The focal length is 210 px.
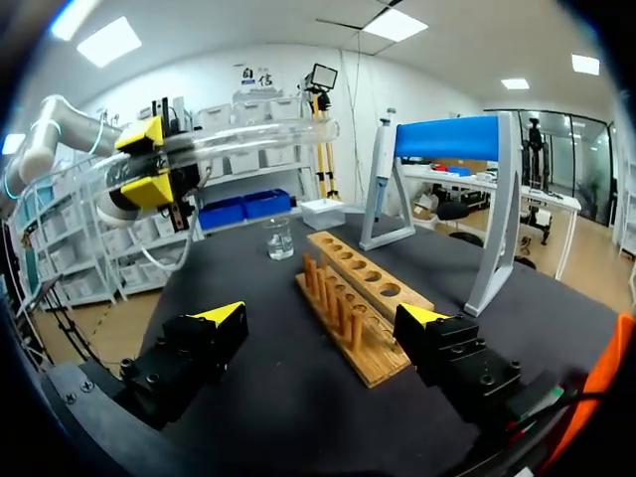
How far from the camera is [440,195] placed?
291.7 centimetres

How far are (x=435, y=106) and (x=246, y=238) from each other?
4.096 metres

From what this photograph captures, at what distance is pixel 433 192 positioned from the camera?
9.989 ft

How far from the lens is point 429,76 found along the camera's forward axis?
2.774 metres

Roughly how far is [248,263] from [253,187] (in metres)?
1.994

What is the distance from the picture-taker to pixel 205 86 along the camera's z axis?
168.1 cm

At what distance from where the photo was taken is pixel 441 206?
1408mm

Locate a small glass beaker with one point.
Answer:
(279, 239)

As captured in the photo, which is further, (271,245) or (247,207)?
(247,207)

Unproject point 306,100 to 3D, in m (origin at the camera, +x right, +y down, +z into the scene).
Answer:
(-0.150, -1.252, 1.713)

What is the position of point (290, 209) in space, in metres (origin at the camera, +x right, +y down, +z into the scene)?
(-0.287, -0.211, 1.883)

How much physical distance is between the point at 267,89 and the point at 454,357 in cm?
265.0

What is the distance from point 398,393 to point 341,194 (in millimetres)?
2634

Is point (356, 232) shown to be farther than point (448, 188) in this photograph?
No

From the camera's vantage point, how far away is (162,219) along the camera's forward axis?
150.1 centimetres

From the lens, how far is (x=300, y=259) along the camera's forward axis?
1.511 feet

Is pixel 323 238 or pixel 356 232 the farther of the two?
pixel 356 232

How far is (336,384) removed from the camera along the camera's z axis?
6.93 inches
